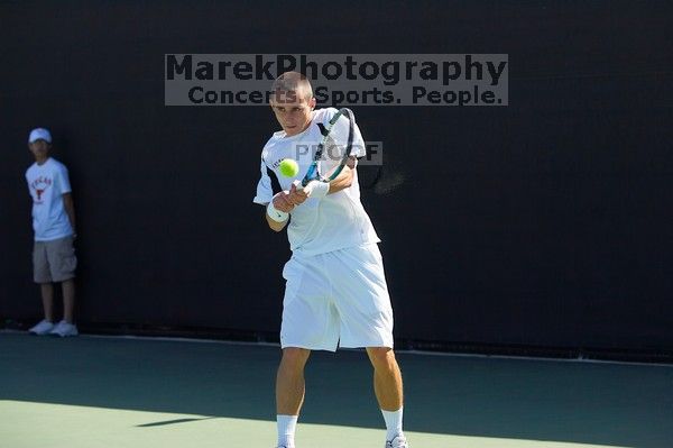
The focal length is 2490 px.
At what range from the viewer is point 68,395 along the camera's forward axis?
1354 cm

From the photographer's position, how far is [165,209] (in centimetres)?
1823

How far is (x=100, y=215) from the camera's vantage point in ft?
61.8

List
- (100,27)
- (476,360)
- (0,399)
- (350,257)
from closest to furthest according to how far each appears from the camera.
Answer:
(350,257) → (0,399) → (476,360) → (100,27)

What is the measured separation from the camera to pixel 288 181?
1010cm

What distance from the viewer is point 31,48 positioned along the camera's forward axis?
19119mm

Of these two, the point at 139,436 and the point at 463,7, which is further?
the point at 463,7

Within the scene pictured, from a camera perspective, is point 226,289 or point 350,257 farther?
point 226,289

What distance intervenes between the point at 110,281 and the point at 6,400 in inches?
222

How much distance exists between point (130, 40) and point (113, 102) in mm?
506

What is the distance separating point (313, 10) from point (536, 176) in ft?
7.64

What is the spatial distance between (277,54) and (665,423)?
6127mm

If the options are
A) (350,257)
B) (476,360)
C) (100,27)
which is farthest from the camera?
(100,27)

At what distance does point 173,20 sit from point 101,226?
186 cm

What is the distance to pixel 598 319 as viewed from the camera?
1516cm

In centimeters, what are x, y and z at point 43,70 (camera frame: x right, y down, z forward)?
(-225, -118, 1906)

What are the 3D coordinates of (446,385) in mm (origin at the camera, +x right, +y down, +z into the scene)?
(620, 906, 13975)

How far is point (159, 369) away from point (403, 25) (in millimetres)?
2764

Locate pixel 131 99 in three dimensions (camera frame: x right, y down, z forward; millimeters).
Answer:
(-1508, -917, 18340)

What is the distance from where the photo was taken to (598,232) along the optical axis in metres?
15.0

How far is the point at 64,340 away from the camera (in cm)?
1844

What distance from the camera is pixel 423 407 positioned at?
1272 centimetres
